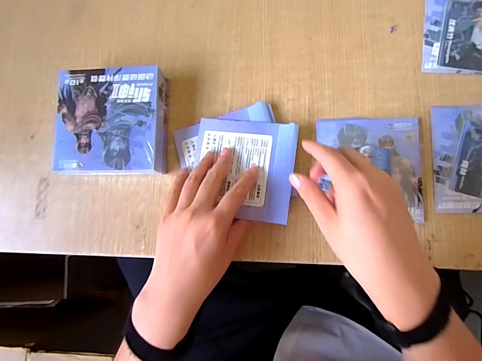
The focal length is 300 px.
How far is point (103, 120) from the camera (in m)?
0.39
